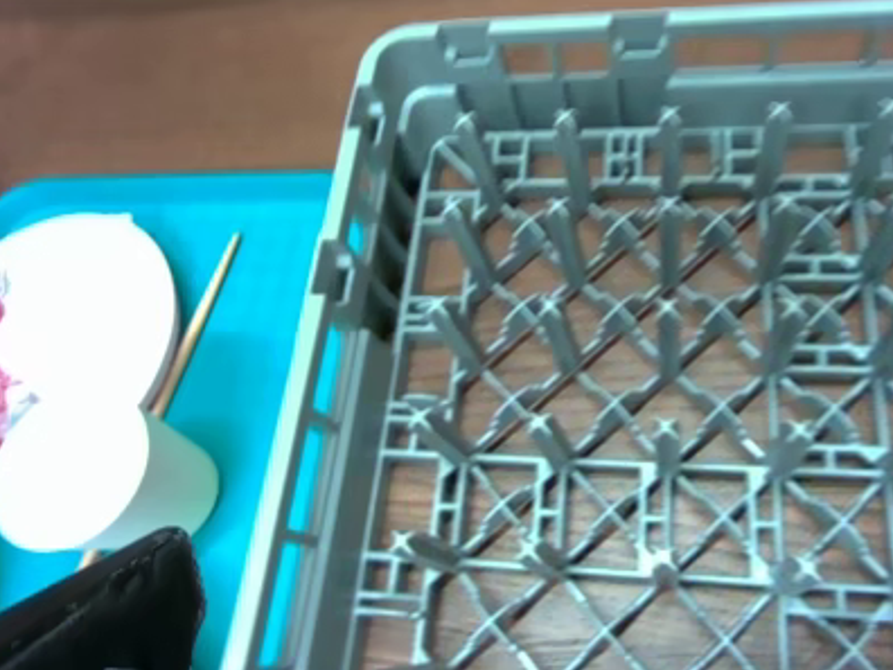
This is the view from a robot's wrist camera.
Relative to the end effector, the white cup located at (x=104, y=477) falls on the left.
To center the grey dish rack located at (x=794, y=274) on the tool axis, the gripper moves 13.4cm to the right and 8.2cm down.
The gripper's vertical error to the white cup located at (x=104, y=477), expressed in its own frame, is 13.8cm down.
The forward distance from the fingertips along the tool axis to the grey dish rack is 30.1cm.
